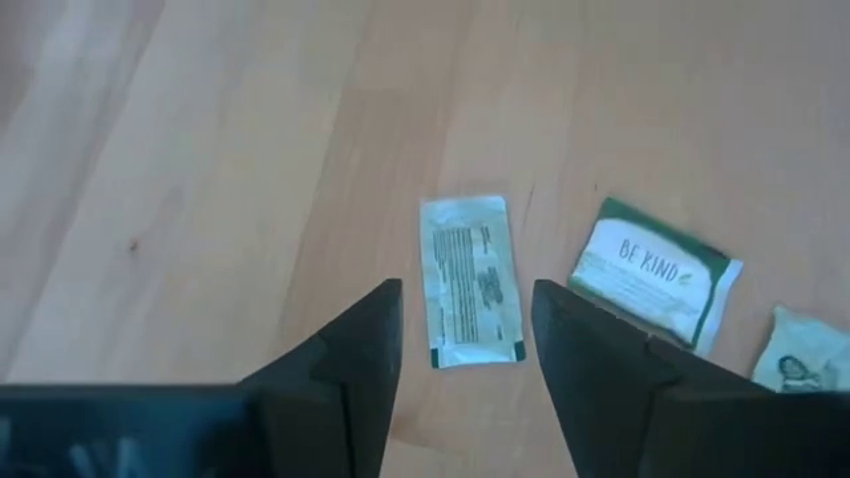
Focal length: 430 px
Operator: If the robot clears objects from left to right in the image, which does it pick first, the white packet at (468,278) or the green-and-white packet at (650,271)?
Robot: the white packet
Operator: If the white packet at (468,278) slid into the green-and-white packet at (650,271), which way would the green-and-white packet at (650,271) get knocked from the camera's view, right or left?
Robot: right
